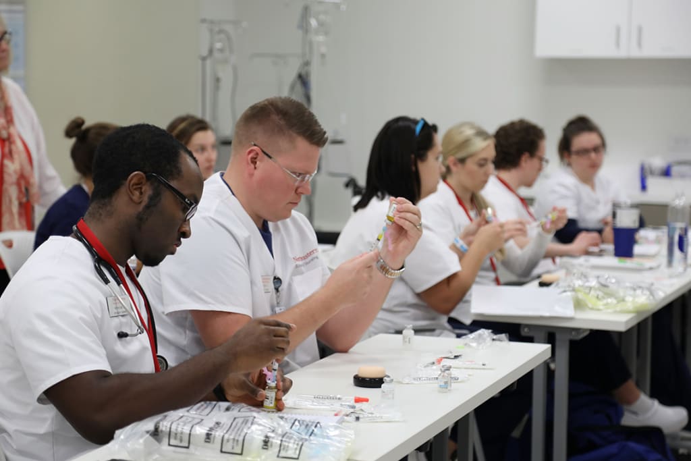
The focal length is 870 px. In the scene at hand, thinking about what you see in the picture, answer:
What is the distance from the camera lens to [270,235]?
86.8 inches

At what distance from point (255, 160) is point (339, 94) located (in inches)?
168

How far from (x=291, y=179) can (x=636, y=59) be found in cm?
522

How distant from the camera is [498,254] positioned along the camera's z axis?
3918mm

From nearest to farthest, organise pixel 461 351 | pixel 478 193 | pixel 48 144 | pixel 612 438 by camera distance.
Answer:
pixel 461 351 < pixel 612 438 < pixel 478 193 < pixel 48 144

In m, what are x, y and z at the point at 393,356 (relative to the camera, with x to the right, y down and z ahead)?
(0.12, 0.32, 2.23)

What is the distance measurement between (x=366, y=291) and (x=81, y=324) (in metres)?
0.88

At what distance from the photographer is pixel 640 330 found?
400 centimetres

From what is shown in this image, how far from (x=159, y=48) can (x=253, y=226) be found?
4114 mm

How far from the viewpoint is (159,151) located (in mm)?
1570

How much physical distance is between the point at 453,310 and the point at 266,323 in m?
1.68

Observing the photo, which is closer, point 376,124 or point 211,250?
point 211,250

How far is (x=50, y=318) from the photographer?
141 centimetres

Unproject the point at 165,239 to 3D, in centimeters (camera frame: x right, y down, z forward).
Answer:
(-32, 2, 156)

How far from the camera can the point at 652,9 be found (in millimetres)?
6242

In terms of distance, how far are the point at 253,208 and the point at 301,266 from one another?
0.24 m

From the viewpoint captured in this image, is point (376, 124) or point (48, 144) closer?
point (48, 144)

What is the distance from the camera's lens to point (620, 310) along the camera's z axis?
294cm

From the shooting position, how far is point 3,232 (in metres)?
3.54

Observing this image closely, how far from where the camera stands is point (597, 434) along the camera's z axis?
114 inches

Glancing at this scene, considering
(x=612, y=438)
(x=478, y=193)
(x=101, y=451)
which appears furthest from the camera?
(x=478, y=193)

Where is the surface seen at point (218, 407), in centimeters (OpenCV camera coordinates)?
(-21, 29, 143)

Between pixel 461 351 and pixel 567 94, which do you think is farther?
pixel 567 94
